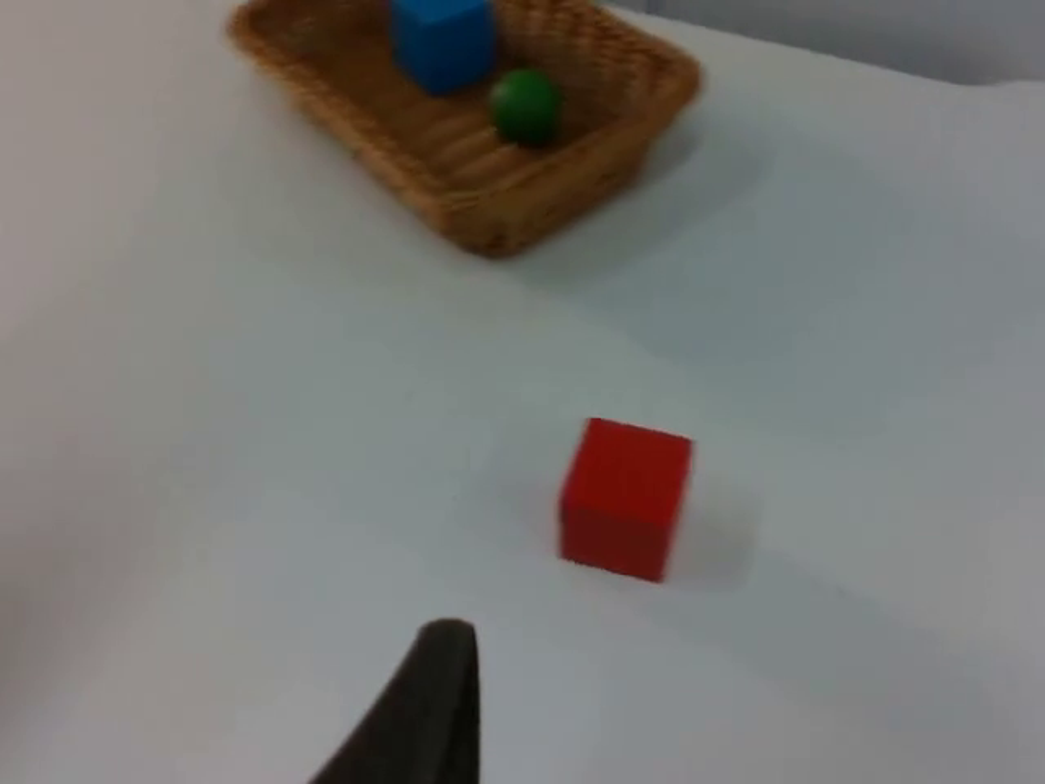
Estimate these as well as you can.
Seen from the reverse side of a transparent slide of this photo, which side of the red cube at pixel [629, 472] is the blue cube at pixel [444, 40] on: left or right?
right
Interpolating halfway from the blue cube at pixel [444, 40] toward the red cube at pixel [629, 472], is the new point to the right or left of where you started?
right
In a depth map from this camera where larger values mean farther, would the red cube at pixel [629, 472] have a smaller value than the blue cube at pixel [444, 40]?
yes
